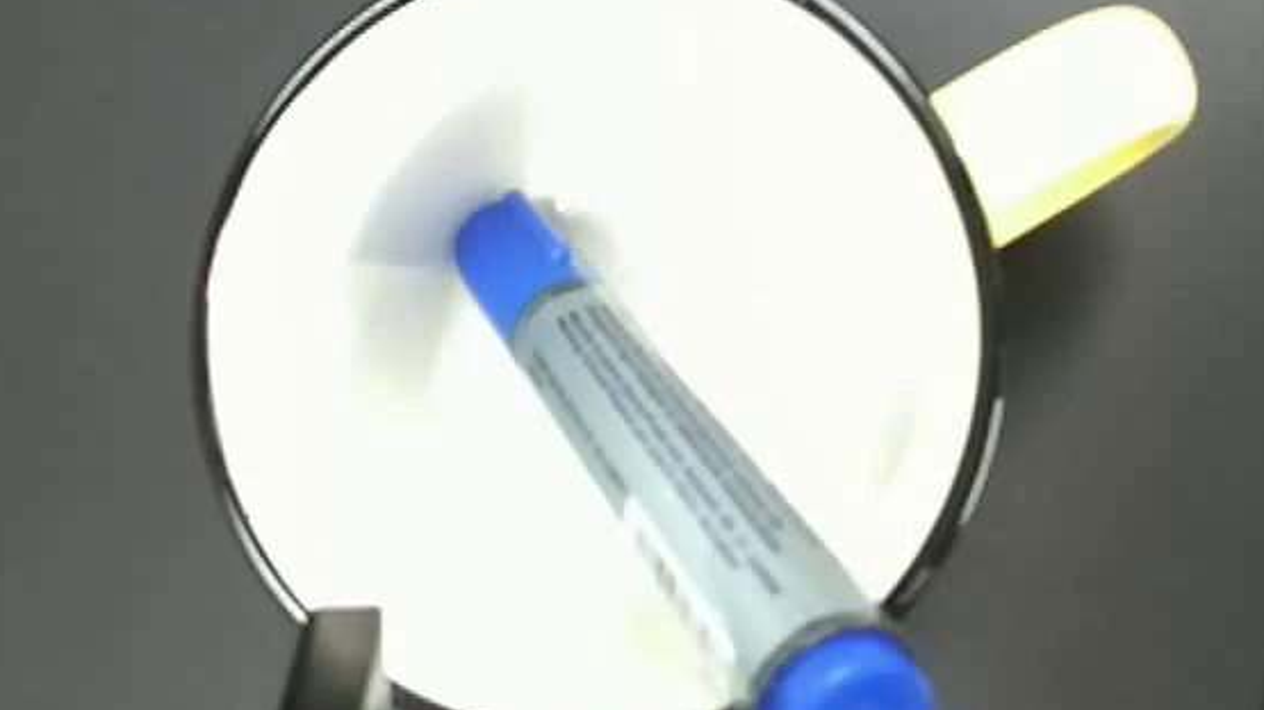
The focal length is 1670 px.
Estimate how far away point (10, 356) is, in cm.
30.3
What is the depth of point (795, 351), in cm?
18.9
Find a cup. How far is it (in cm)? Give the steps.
Location: (620, 71)
Edges: (283, 88), (985, 474)
Size in the image = sqrt((985 - 283)**2 + (474 - 88)**2) = 801 px
Real size ~ 9.3 cm
Distance = focal length * real size / size in the image = 1670 * 9.3 / 801 = 19.4 cm
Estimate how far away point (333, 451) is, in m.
0.200
